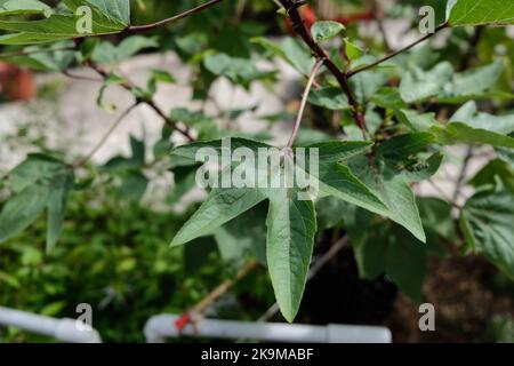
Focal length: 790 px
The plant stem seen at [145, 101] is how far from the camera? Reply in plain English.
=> Seen from the camera, the plant stem seen at [145, 101] lies at a depth of 69.3 centimeters.
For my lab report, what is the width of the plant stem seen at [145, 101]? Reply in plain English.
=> The plant stem seen at [145, 101] measures 0.6 centimeters across.
